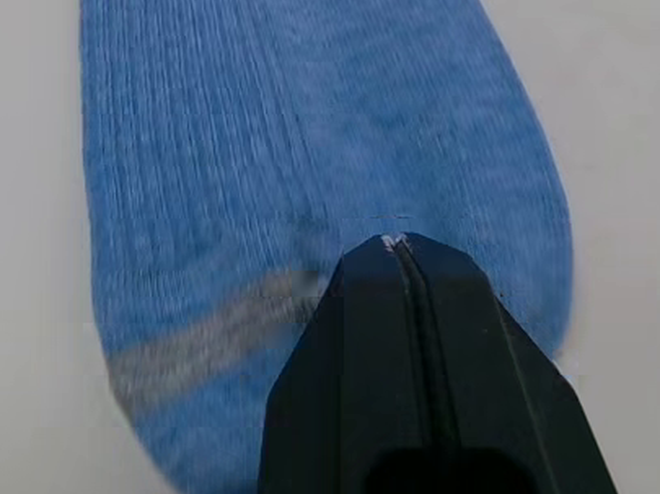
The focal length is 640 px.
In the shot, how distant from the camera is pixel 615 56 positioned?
0.124 metres

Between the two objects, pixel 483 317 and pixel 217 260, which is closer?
pixel 483 317

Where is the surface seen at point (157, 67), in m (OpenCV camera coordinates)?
(-0.030, -0.031, 0.110)

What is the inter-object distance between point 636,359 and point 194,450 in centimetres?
6.6

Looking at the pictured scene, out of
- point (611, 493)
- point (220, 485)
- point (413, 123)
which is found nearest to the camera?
point (611, 493)

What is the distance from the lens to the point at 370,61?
0.367ft

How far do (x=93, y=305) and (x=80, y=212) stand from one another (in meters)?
0.015

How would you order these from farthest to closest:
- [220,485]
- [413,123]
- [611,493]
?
[413,123] → [220,485] → [611,493]

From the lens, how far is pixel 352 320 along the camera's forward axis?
0.072m

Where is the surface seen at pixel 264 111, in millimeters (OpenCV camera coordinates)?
(-11, -23, 107)

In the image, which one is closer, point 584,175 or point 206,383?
point 206,383

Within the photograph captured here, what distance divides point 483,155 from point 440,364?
0.049 m

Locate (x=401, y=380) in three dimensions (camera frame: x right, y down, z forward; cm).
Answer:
(0.7, 1.3, 6.4)

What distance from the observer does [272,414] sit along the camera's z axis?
0.068 m

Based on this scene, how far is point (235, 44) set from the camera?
11.2cm

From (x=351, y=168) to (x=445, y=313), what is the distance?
1.56 inches

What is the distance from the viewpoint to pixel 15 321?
0.300ft

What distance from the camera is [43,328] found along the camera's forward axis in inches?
3.58

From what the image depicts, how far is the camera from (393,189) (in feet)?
0.338

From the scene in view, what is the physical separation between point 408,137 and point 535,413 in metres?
0.056

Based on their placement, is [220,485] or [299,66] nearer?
[220,485]

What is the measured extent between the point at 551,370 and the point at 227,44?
0.256 feet

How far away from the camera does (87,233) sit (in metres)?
0.096
